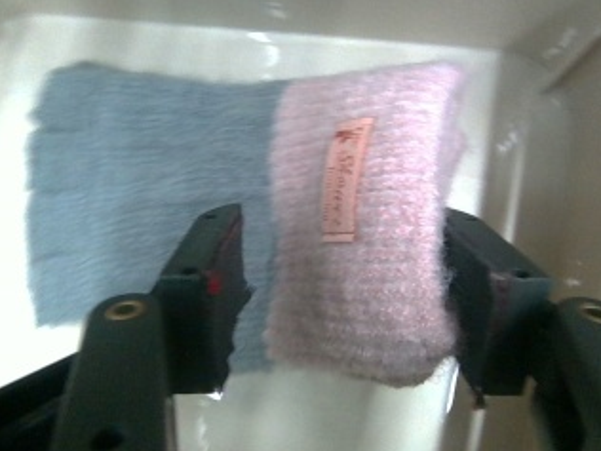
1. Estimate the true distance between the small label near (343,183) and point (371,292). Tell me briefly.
Roughly 2.9 cm in a straight line.
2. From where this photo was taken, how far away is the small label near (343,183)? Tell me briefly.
It's about 10.9 cm away.
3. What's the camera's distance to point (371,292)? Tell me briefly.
Somewhere near 10.2 cm.
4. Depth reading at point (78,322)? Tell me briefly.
About 14.6 cm.
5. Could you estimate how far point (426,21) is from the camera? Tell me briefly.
Point (426,21) sits about 13.7 cm away.
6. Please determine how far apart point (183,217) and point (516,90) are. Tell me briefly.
The distance is about 12.3 cm.
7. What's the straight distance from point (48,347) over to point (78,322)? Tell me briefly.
It comes to 3.6 cm.
